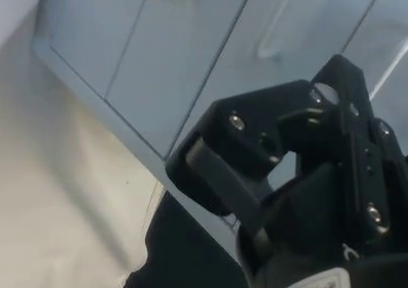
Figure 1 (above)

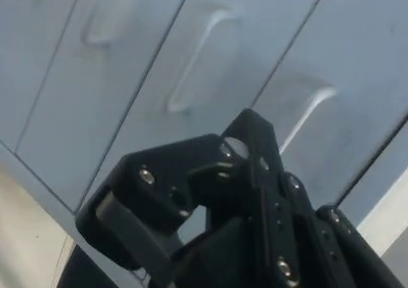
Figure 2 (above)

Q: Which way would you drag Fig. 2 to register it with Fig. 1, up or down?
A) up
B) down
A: A
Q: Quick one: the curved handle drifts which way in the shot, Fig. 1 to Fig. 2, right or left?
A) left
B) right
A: A
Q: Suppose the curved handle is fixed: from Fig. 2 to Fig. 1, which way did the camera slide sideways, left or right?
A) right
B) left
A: B
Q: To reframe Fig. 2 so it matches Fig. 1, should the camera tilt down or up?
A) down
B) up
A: A
